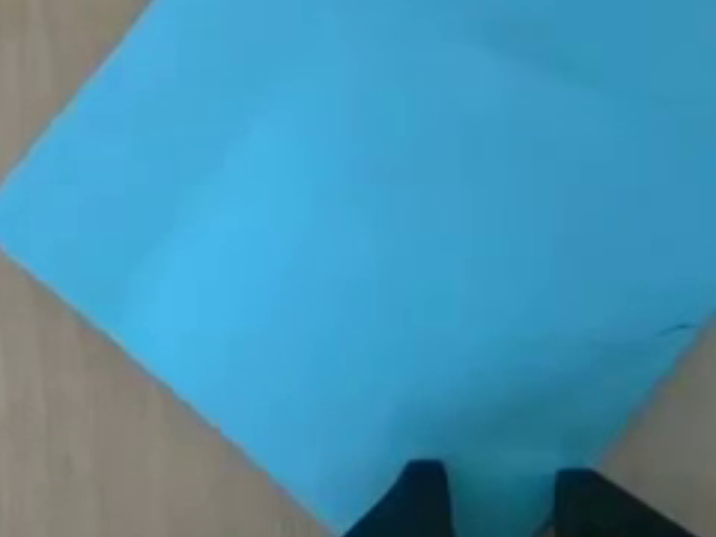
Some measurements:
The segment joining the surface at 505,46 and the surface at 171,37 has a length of 39 mm.
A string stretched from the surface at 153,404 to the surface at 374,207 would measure 33 mm.
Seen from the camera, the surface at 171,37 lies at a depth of 115 mm.
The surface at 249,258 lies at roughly 108 mm from the camera.
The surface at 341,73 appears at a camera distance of 109 mm.
